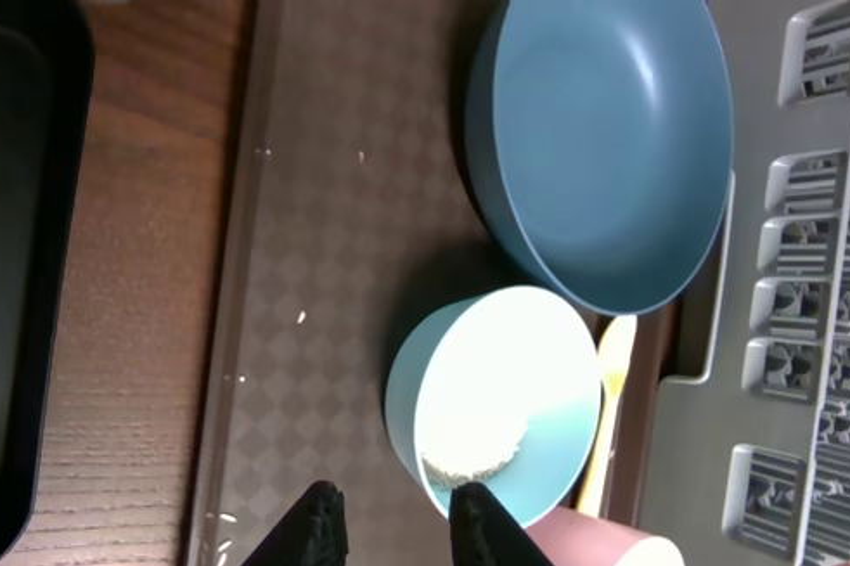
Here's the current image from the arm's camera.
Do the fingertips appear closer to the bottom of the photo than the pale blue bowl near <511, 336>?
Yes.
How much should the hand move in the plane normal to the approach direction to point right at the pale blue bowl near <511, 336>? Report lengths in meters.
Move 0.062 m right and 0.068 m down.
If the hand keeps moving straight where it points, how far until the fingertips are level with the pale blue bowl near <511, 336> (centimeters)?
Approximately 18.6 cm.
